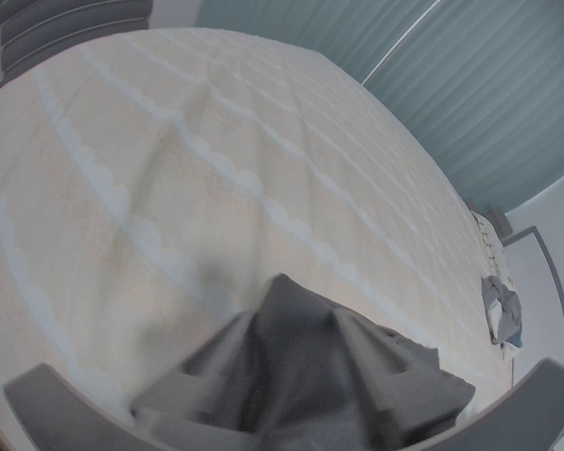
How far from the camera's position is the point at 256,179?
0.142 m

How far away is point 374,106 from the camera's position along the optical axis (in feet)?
1.972

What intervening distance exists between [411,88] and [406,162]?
1.013 meters

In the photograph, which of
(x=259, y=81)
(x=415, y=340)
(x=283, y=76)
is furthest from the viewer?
(x=283, y=76)

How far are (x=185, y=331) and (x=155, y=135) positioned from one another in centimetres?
13.5

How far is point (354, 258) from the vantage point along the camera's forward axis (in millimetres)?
155

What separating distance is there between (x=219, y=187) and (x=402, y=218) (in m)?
0.250

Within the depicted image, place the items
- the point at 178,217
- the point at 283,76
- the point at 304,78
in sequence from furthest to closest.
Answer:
1. the point at 304,78
2. the point at 283,76
3. the point at 178,217

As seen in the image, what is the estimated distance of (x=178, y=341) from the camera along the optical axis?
0.240 ft

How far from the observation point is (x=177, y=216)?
0.332 feet

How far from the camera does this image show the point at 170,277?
85 mm

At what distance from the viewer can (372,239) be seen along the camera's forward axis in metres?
0.180

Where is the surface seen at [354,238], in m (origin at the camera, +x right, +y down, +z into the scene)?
(0.070, 0.013, 0.167)

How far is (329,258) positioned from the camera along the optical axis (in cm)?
14.2

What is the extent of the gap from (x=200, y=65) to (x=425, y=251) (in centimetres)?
43.0

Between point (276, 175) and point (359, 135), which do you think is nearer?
point (276, 175)

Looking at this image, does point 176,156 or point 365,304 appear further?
point 365,304

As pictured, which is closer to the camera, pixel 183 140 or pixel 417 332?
pixel 183 140

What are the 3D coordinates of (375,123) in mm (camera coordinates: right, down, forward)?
(266, -295, 437)

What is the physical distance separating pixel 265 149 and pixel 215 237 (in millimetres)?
99

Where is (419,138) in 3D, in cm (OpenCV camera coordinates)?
(101.1, -64.9, 103.9)

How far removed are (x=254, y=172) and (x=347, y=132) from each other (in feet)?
0.741

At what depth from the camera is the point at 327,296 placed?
0.126m
